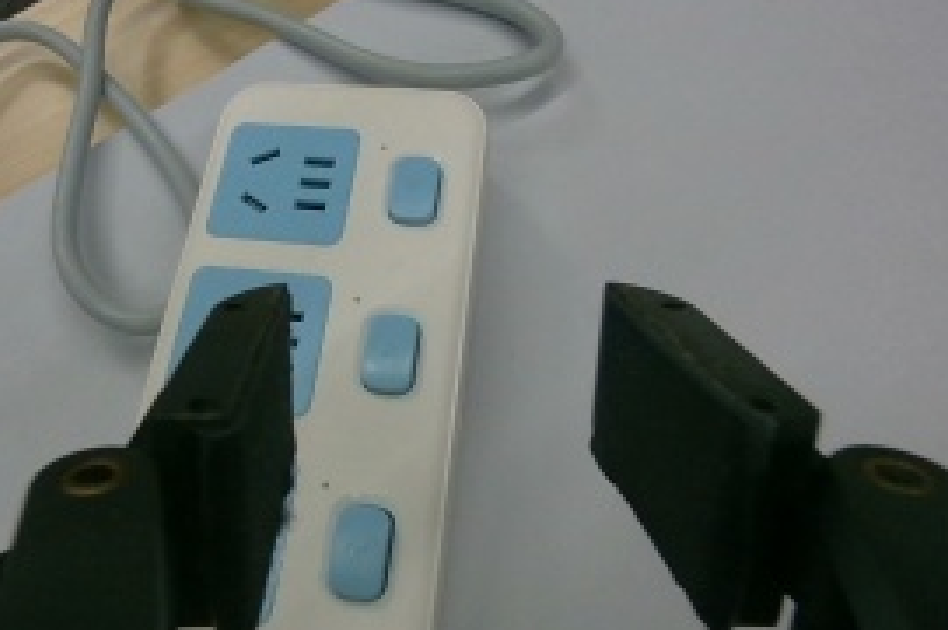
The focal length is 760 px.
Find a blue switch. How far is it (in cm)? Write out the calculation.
Pixel: (390, 348)
Endpoints: (390, 316), (390, 393)
Size in the image = 393 - 316 = 77 px
Actual size: about 1.8 cm
Distance from the camera = focal length * actual size / size in the image = 760 * 1.8 / 77 = 17.8 cm
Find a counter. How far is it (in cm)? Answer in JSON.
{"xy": [872, 99], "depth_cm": 22.1}
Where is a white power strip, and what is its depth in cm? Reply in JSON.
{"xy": [323, 397], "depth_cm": 16.6}
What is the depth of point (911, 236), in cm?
20.1
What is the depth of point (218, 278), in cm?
18.1
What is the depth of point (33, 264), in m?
0.224
